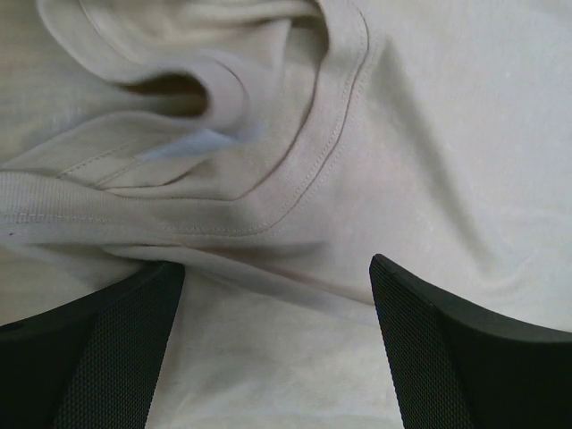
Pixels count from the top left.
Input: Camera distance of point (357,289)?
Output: 18.0 cm.
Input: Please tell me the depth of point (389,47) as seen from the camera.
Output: 15.5 cm.
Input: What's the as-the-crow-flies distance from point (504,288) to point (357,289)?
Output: 10.9 cm.
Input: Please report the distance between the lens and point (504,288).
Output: 22.0 cm.
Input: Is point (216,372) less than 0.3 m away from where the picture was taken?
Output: Yes.
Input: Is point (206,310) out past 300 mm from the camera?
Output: No.
